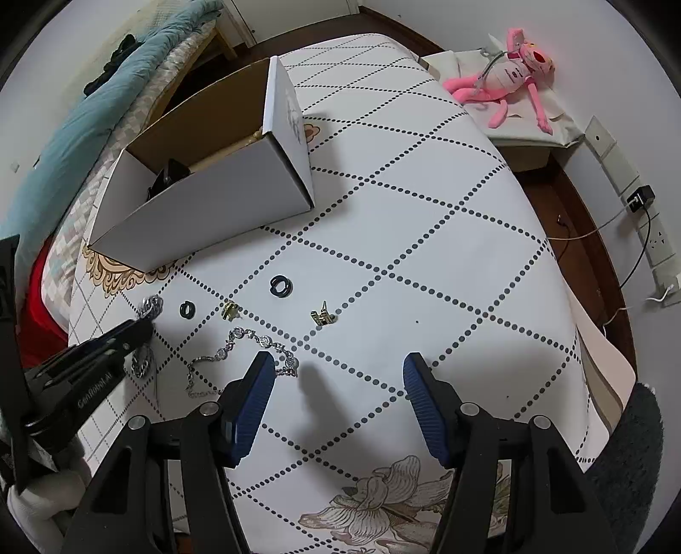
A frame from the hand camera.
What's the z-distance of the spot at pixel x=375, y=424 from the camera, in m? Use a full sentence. The depth of the spot at pixel x=375, y=424 is 0.127 meters.
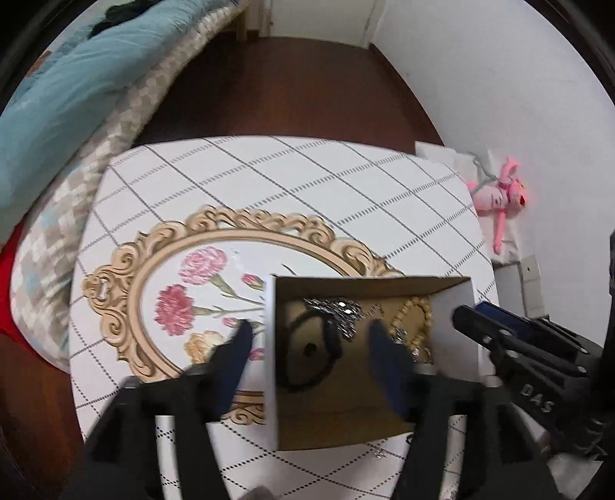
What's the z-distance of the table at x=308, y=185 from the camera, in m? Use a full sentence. The depth of the table at x=308, y=185 is 0.262 meters.
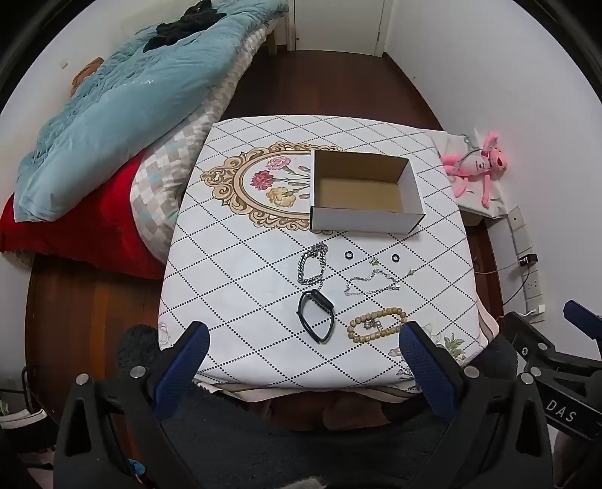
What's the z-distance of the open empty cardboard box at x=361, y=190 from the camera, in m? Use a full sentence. The depth of the open empty cardboard box at x=361, y=190 is 0.409 meters.
